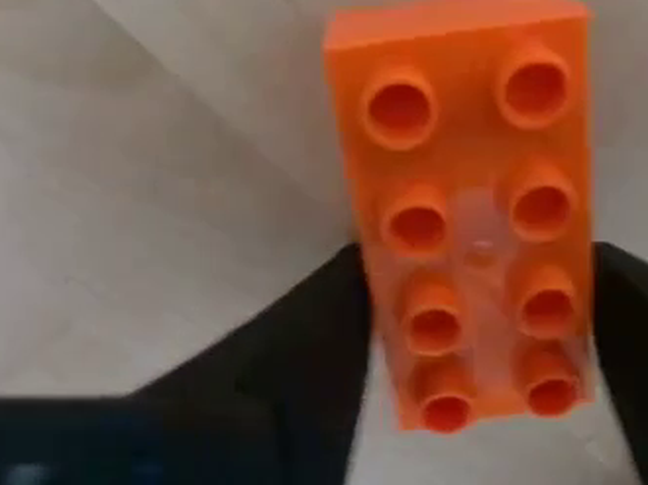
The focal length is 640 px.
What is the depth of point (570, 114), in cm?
8.1
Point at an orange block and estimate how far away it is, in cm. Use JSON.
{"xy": [460, 67], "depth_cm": 7.8}
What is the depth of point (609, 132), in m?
0.107
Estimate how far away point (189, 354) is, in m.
0.119
